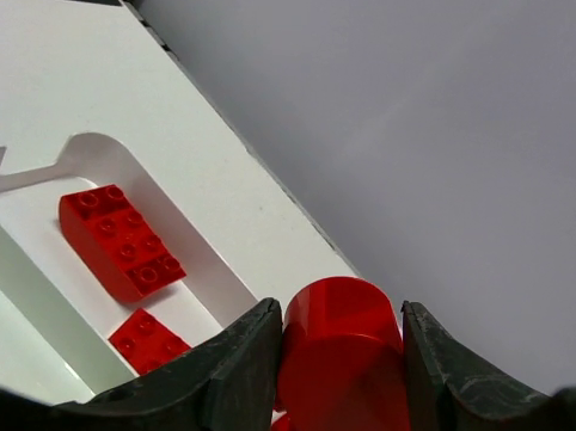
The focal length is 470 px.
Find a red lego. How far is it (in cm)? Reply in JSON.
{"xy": [111, 236], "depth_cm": 23.4}
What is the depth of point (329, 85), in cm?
41.8
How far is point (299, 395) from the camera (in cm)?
12.9
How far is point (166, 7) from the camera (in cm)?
44.6
